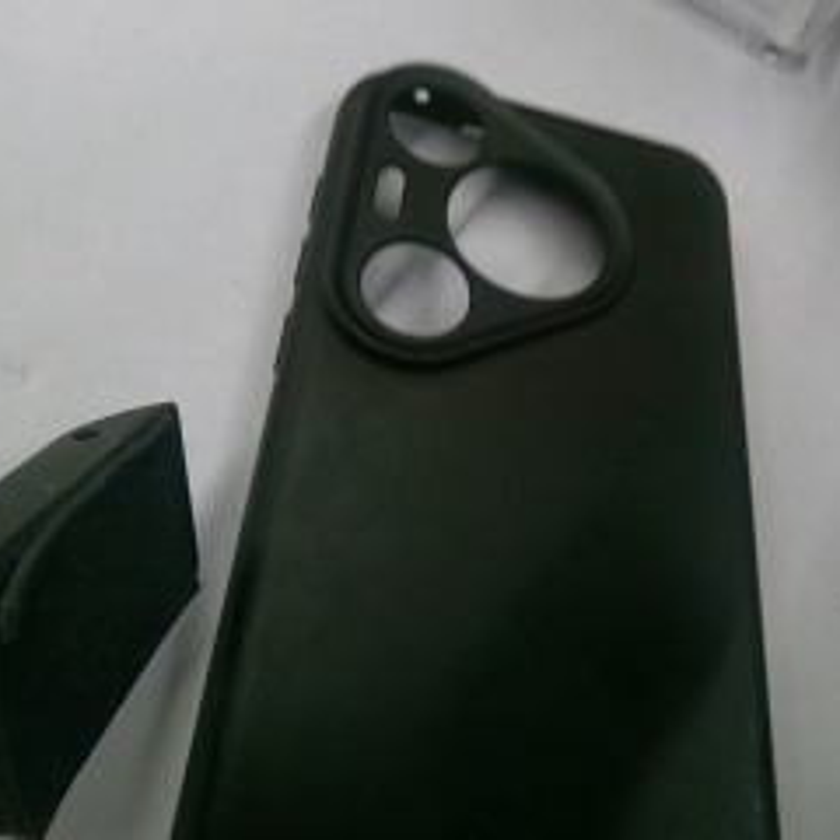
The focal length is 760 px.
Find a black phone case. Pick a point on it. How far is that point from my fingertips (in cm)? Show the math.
Where the fingertips would meet: at (552, 463), depth: about 11.2 cm
Black phone case: at (491, 670), depth: about 9.9 cm
Forward = object depth - fingertip depth = 9.9 - 11.2 = -1.3 cm
Right of the fingertips: about -0.9 cm
Down from the fingertips: about 2.6 cm
Straight-line distance = sqrt(forward^2 + right^2 + down^2) = sqrt((-1.3)^2 + (-0.9)^2 + 2.6^2) = 3.0 cm
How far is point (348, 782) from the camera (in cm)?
9.0
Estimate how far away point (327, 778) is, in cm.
8.9
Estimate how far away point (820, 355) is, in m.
0.151
